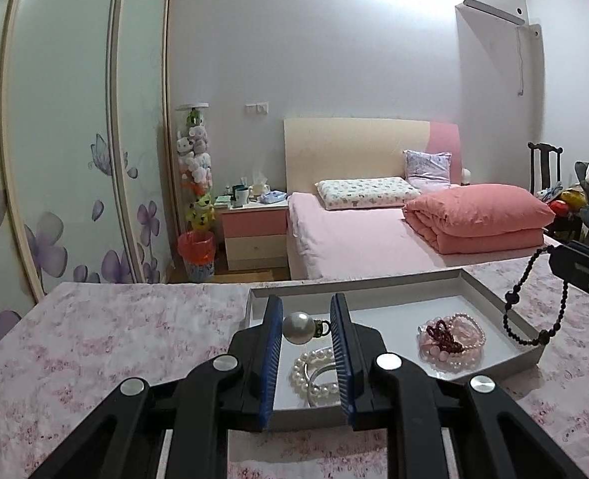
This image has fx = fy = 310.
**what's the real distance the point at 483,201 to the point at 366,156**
115.1 centimetres

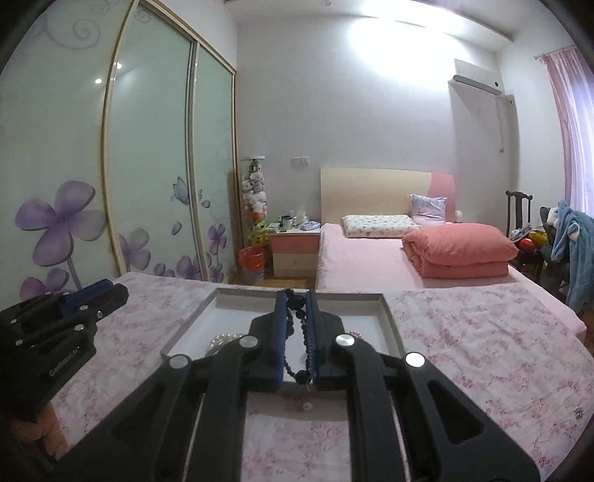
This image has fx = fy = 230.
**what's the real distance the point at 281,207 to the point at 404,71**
210.3 centimetres

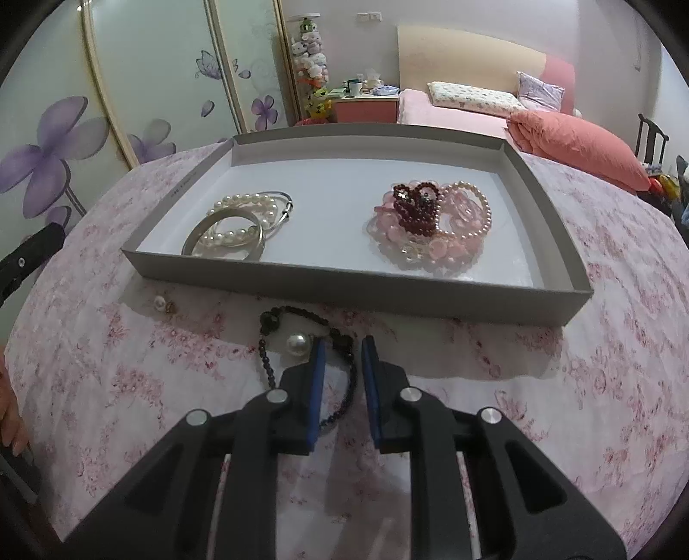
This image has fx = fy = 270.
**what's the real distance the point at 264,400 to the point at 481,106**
181.2 centimetres

